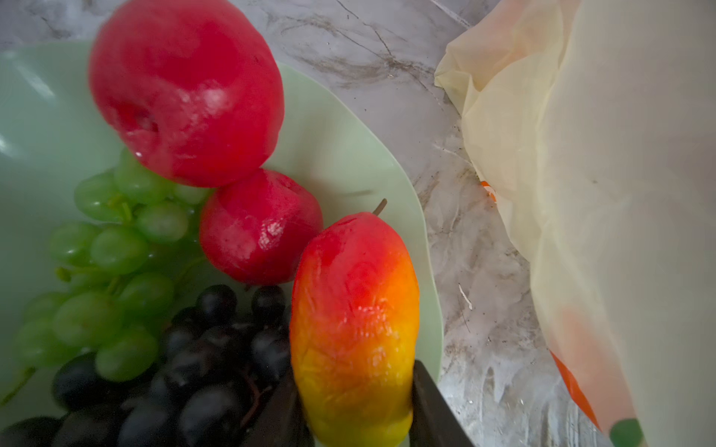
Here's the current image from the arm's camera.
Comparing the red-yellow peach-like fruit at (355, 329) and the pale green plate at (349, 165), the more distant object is the pale green plate.
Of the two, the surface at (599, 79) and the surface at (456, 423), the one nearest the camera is the surface at (456, 423).
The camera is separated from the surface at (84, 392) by 9.7 cm.
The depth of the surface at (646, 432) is 8.8 cm.
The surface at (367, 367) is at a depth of 7.3 cm.
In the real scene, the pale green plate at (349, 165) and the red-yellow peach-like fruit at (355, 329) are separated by 8.1 cm, point to point.
